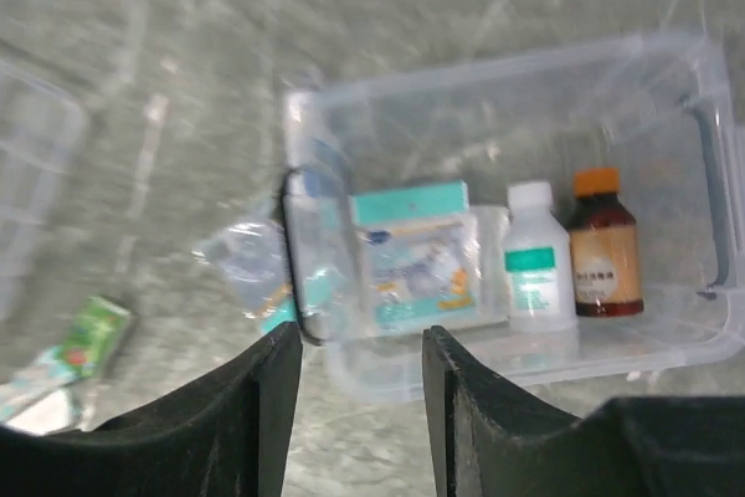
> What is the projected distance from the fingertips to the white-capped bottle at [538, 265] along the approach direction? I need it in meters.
That'd be 0.125 m.
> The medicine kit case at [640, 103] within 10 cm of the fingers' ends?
no
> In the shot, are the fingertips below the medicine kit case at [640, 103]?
Yes.
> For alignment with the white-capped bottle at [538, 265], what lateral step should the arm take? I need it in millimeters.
My estimate is 106 mm right.
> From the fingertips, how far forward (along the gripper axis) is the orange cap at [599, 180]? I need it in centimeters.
17.3 cm forward.
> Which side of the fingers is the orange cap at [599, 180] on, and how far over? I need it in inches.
Best guess: 5.9 in right.
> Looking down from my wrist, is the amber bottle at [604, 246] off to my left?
no
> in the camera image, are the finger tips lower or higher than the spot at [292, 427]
In the camera image, the finger tips appear higher than the spot at [292, 427].
